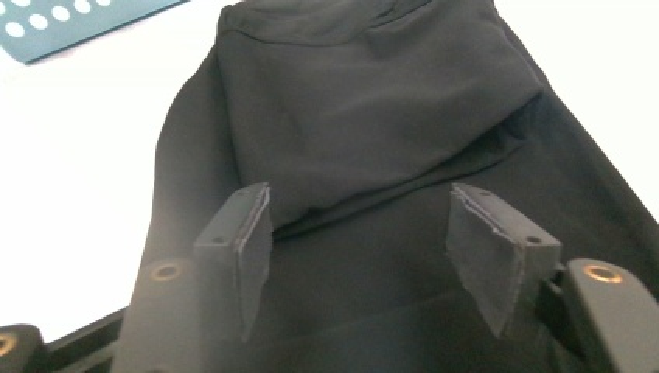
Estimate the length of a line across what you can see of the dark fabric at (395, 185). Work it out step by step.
True span ≈ 20.2 cm
Endpoints: (156, 185), (627, 185)
Span in the image = 627 − 156 = 471 px
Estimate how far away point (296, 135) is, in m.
0.185
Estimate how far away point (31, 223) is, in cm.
16.2
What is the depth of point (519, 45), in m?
0.199
